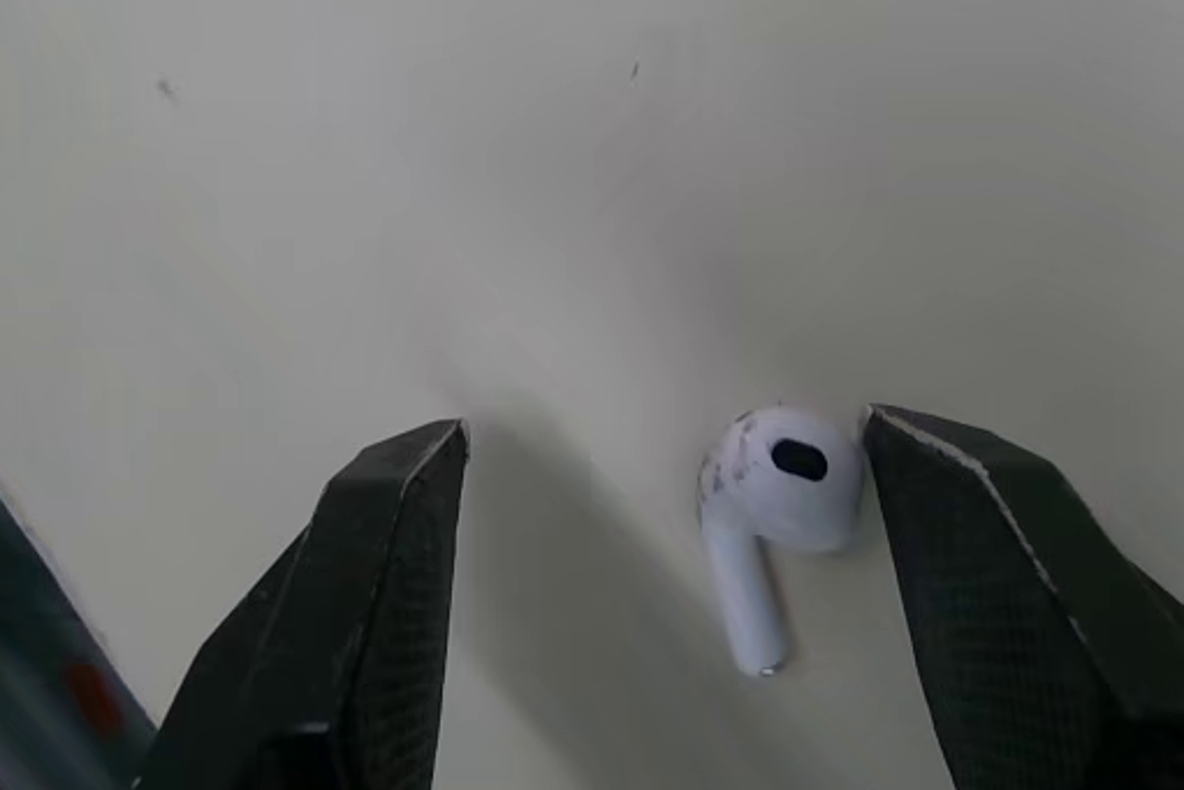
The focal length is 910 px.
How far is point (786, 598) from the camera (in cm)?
10.2
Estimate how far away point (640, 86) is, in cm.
10.4
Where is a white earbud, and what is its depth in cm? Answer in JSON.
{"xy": [784, 476], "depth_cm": 9.2}
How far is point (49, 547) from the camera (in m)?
0.127
